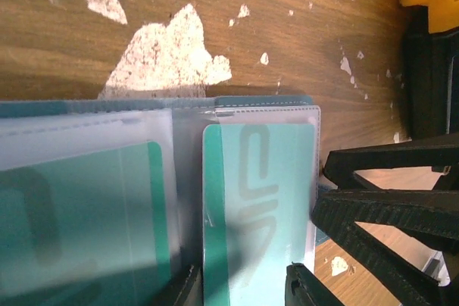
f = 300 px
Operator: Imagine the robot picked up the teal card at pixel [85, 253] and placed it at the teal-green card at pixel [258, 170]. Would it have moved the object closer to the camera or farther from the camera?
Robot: farther
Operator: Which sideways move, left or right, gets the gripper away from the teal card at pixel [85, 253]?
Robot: right
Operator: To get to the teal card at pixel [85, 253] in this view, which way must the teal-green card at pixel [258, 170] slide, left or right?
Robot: left
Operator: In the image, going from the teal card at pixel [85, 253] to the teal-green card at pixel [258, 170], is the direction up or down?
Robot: up
